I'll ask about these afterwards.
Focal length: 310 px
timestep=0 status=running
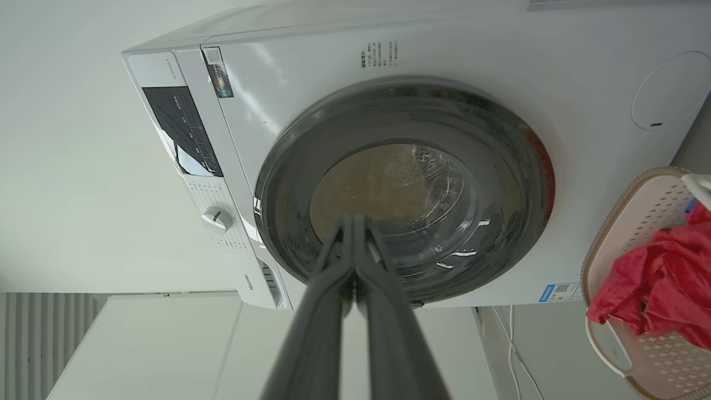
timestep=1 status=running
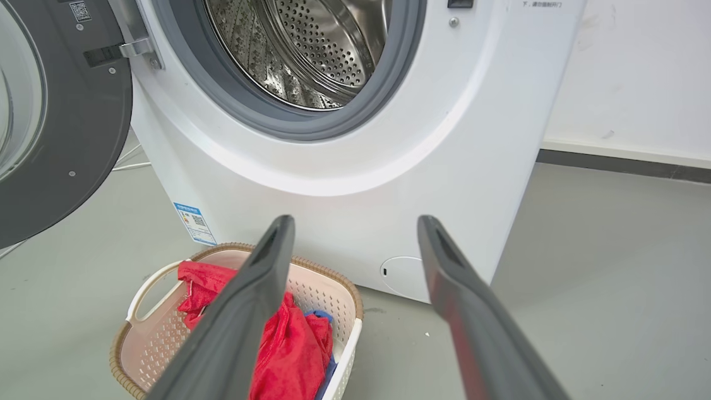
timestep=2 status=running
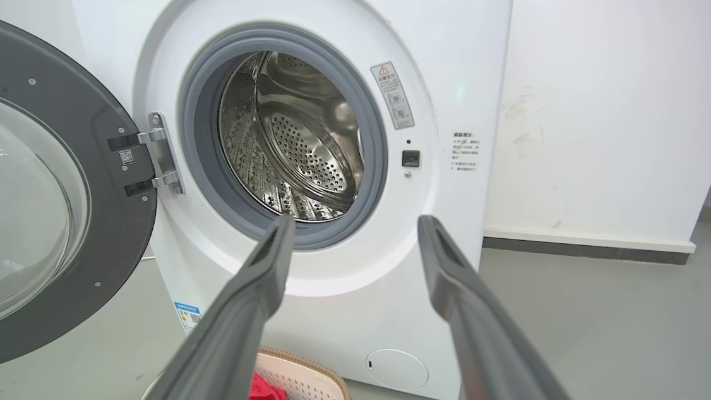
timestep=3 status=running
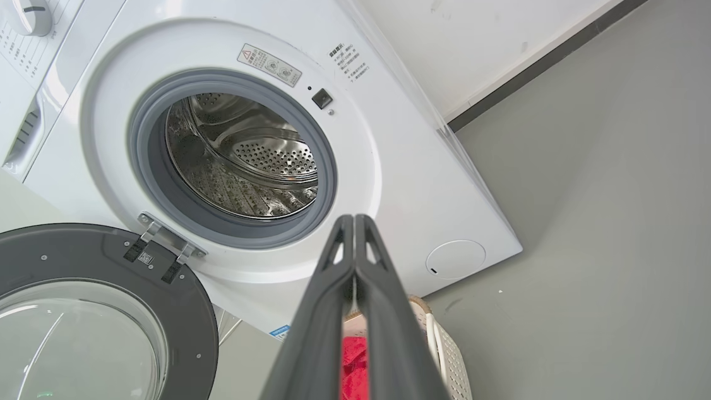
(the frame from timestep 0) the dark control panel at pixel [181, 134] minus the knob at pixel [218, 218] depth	-4 inches
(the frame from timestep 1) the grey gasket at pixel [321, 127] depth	16 inches
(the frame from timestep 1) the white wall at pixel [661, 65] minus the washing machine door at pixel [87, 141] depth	11 inches
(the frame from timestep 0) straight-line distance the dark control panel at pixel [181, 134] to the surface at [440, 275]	21 inches
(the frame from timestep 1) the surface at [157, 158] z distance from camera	21 inches
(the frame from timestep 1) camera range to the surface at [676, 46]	26 inches
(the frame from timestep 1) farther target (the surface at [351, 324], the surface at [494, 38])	the surface at [351, 324]
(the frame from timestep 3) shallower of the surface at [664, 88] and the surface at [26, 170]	the surface at [26, 170]
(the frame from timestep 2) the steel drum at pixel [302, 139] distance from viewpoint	33 inches
